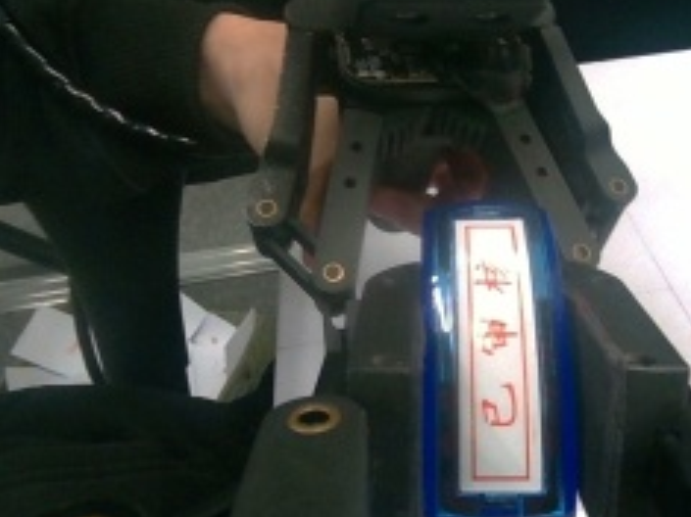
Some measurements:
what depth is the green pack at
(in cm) Not found
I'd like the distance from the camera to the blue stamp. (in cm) 8.3
